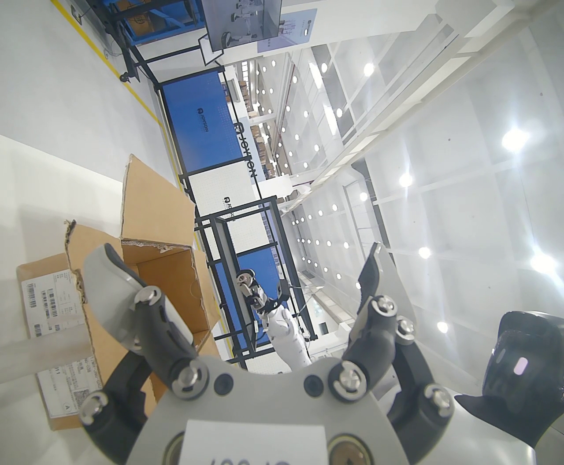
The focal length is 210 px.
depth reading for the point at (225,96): 3.27 metres.
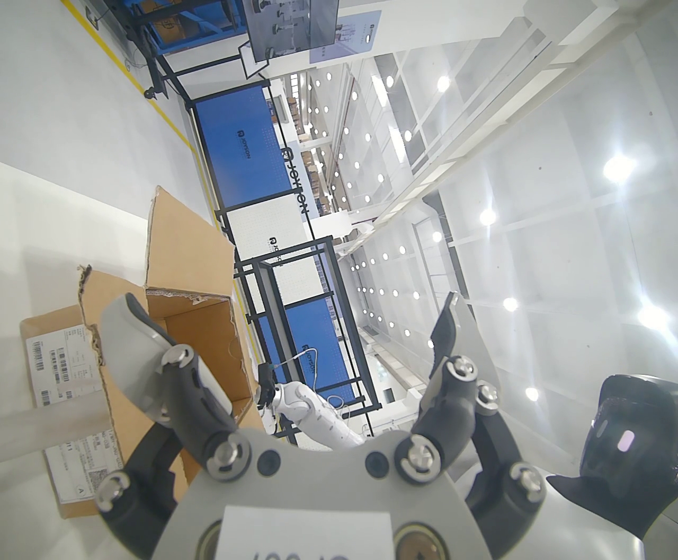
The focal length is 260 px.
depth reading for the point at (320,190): 6.31 metres.
